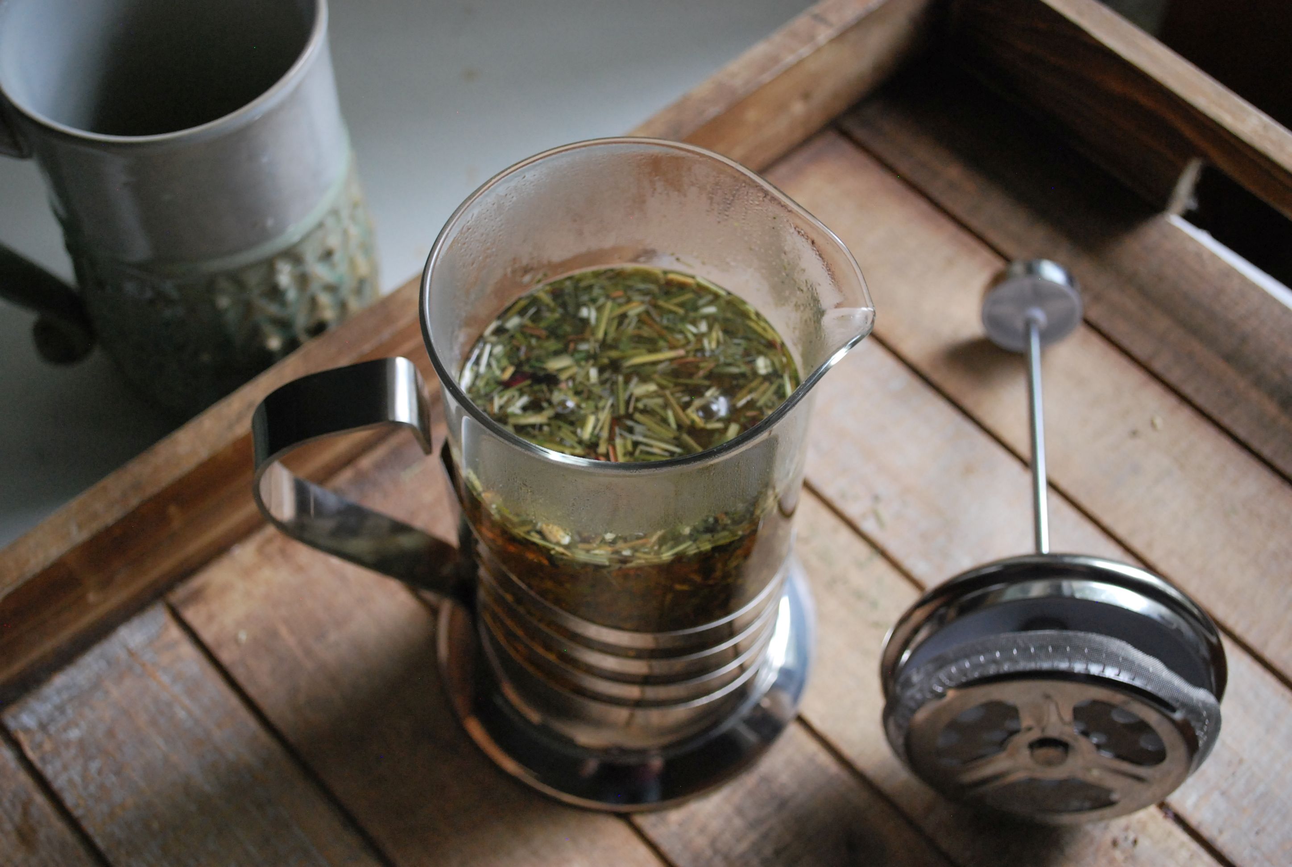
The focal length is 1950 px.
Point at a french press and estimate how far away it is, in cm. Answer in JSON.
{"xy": [594, 614], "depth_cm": 38.3}
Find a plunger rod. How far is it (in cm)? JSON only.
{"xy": [1037, 429], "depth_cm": 45.5}
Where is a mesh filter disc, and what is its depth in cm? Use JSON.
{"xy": [1050, 725], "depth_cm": 38.9}
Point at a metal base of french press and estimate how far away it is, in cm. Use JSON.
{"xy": [629, 768], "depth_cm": 43.6}
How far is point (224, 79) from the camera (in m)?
0.465
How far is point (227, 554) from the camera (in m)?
0.460
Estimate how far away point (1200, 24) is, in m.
0.559
